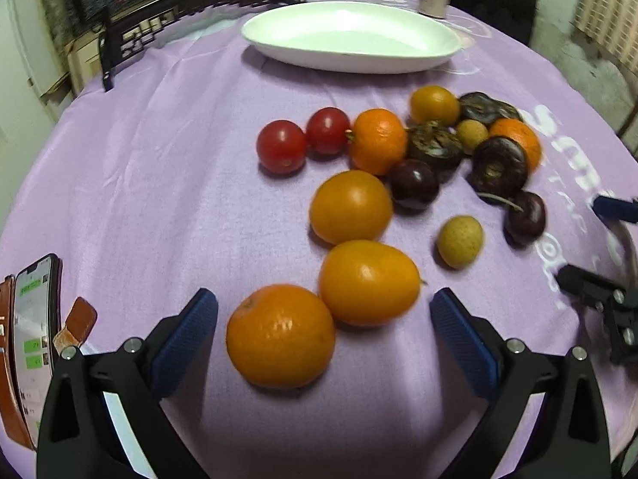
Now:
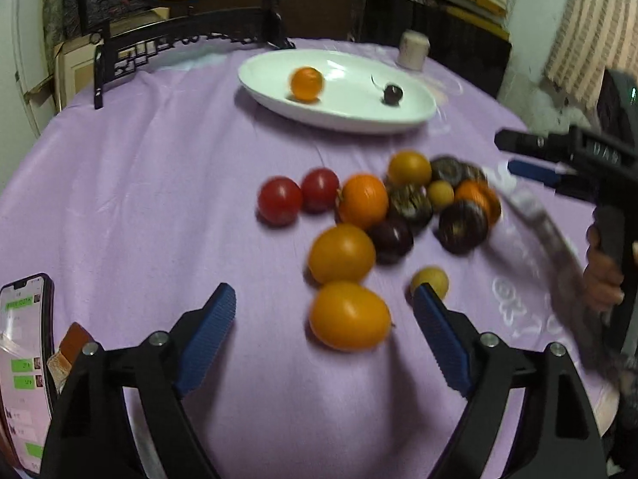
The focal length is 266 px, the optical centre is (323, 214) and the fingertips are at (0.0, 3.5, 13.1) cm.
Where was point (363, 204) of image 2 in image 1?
[377, 143]
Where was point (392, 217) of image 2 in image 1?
[413, 158]
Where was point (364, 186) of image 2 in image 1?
[377, 122]
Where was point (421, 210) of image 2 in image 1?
[448, 149]
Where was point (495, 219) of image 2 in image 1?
[535, 162]
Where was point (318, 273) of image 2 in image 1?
[322, 230]
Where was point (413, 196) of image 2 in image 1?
[438, 134]
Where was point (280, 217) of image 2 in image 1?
[281, 164]
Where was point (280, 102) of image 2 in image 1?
[287, 49]
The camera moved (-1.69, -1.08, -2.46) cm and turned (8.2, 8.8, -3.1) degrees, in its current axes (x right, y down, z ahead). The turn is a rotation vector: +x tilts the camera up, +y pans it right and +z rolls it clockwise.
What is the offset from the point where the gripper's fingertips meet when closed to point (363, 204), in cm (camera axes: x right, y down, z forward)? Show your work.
In image 1: (377, 143)
Lens distortion: small
Without the rotation = (377, 143) rotated by (-8.2, -8.8, 3.1) degrees = (337, 185)
Parallax in x = 337 - 363 = -26 px
Pixels from centre = 337 - 323 = 14 px
Depth = (focal length * move right - pixels from centre * move ahead) / parallax = (266 * (-1.69) - 14 * (-2.46)) / (-26) = (-449.54 - (-34.44)) / (-26) = -415.1 / (-26) = 16.0 cm
Right of the camera = (x - centre x) * depth / focal length = (363 - 323) * 16.0 / 266 = 2.4 cm
Down from the camera = (y - centre y) * depth / focal length = (204 - 214) * 16.0 / 266 = -0.6 cm
From the fingertips = (right, down, depth) - fingertips = (2.4, -0.6, 16.0) - (0.0, 3.5, 13.1) = (2.4, -4.1, 2.9) cm
If I closed now, would that point be between the fingertips? no
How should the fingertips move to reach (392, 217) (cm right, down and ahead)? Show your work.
In image 1: (413, 158)
Lens distortion: too large to triangulate
Depth by eye ≈ 17.5 cm
Right of the camera ≈ 4.7 cm
Down from the camera ≈ 0.3 cm
From the fingertips = (right, down, depth) - fingertips = (4.7, 0.3, 17.5) - (0.0, 3.5, 13.1) = (4.7, -3.2, 4.4) cm
If I closed now, would that point be between the fingertips? no
